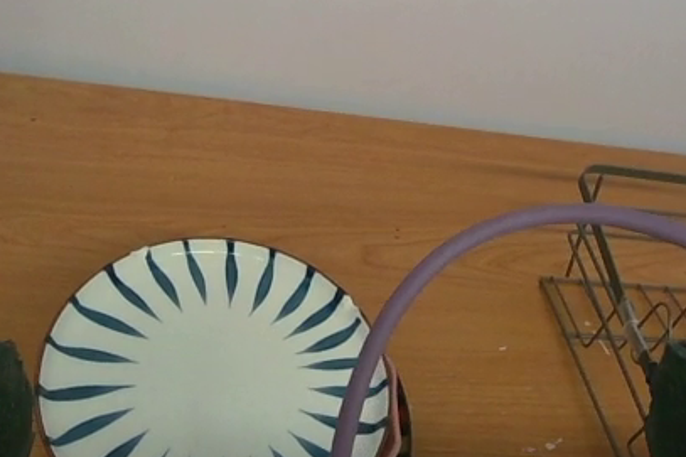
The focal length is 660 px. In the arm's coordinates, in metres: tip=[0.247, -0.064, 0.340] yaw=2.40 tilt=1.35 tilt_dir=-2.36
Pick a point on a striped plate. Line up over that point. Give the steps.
Striped plate: pixel (198, 361)
Spot straight below the gripper: below the image
Gap right in the image ≈ -0.026 m
Gap up in the image ≈ 0.176 m
Image right, in the arm's axes = (cos(yaw), sin(yaw)) = (cos(2.40), sin(2.40)) = (-0.737, 0.675)
Image up, in the arm's axes = (-sin(yaw), cos(yaw)) = (-0.675, -0.737)
Move = gap right × image right + gap up × image up = -0.026 × (-0.737, 0.675) + 0.176 × (-0.675, -0.737) = (-0.100, -0.147) m
New position = tip + move = (0.247, -0.064) + (-0.100, -0.147) = (0.147, -0.211) m
Length of the move = √((-0.100)² + (-0.147)²) = 0.178 m
Lined up before moving (within 0.02 m)? 0.178 ≥ 0.02, so no
